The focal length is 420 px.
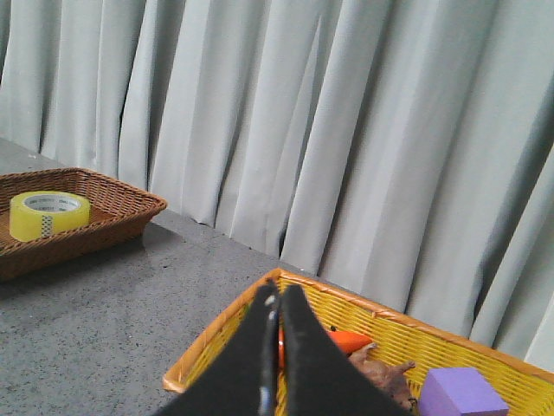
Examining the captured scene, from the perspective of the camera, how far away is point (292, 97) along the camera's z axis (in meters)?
0.727

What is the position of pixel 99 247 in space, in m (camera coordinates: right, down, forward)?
(-0.283, 0.076, 0.668)

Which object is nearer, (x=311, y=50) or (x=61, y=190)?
(x=311, y=50)

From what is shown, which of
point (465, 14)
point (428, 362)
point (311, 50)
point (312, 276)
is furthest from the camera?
point (312, 276)

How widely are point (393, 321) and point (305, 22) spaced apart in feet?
1.590

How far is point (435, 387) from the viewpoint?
454 mm

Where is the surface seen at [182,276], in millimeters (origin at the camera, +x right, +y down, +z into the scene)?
(-154, 121, 666)

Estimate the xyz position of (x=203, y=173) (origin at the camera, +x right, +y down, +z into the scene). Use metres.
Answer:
(-0.154, -0.051, 0.850)

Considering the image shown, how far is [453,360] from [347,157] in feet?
1.146

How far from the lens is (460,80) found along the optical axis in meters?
0.623

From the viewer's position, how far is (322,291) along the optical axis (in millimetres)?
592

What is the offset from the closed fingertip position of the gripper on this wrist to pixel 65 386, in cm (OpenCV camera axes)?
(-21.2, 15.1, 30.2)

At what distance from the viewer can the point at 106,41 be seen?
2.795 feet

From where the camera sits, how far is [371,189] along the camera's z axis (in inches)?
27.96

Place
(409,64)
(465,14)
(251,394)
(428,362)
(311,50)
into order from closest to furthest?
(251,394) < (428,362) < (465,14) < (409,64) < (311,50)

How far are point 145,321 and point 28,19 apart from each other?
79.7 centimetres

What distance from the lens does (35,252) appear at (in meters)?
0.548

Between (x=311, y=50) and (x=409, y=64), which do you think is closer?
(x=409, y=64)

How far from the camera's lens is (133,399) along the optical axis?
1.391ft

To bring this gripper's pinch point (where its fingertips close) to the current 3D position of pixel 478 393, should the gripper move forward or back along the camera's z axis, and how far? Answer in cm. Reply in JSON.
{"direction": "forward", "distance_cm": 32.6}

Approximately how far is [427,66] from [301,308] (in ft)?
1.977

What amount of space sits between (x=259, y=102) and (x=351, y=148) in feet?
0.591

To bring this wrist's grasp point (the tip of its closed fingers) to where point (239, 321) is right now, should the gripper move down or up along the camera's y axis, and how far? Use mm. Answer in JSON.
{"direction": "down", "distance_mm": 112}

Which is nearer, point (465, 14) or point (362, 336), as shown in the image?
point (362, 336)

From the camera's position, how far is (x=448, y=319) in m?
0.688

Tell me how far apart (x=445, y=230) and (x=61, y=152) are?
0.870 m

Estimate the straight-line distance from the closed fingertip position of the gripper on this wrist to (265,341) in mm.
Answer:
34
